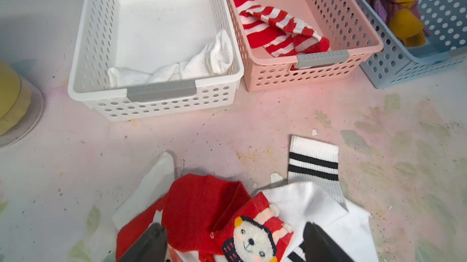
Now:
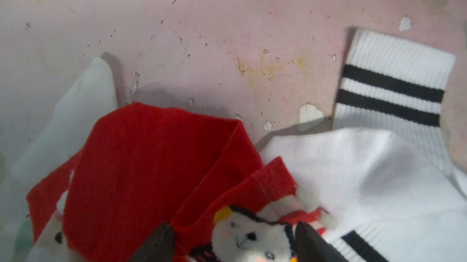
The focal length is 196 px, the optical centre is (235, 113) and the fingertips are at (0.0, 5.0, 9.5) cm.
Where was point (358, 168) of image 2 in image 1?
[302, 203]
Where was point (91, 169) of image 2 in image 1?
[172, 206]
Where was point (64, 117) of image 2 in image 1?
[146, 184]
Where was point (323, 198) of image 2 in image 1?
[288, 221]
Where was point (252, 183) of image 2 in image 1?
[250, 203]
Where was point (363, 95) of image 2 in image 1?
[300, 167]
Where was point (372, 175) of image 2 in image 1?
[308, 206]
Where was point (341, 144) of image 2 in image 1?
[292, 191]
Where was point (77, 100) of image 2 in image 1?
[154, 175]
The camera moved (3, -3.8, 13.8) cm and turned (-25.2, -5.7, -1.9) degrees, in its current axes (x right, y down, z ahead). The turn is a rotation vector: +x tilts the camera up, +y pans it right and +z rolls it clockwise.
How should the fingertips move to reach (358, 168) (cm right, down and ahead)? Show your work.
In image 1: (302, 203)
Lens distortion: small, but non-square pixels can throw off triangulation
Depth by eye: about 13.0 cm
Right of the camera: about 8.2 cm
Down from the camera: about 3.4 cm
Offset = (right, down, depth) - fingertips = (8.2, 3.4, 13.0) - (0.0, 5.0, 9.5) = (8.2, -1.6, 3.5) cm
Would the fingertips close on that exact spot? no
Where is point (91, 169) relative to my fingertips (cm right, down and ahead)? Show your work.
In image 1: (172, 206)
Lens distortion: small
With the camera's turn undone = (172, 206) rotated by (25.2, 5.7, 1.9) degrees = (197, 111)
Disparity in x = 197 - 91 = 106 px
Pixels from centre = 197 - 235 = -38 px
Depth = (focal length * move right - pixels from centre * move ahead) / disparity = (196 * 3 - (-38) * 13.8) / 106 = (588 - (-524.4)) / 106 = 1112.4 / 106 = 10.5 cm
Right of the camera: about -7.7 cm
Down from the camera: about 2.8 cm
Offset = (right, down, depth) - fingertips = (-7.7, 2.8, 10.5) - (0.0, 5.0, 9.5) = (-7.7, -2.2, 1.0) cm
Would the fingertips close on that exact spot? no
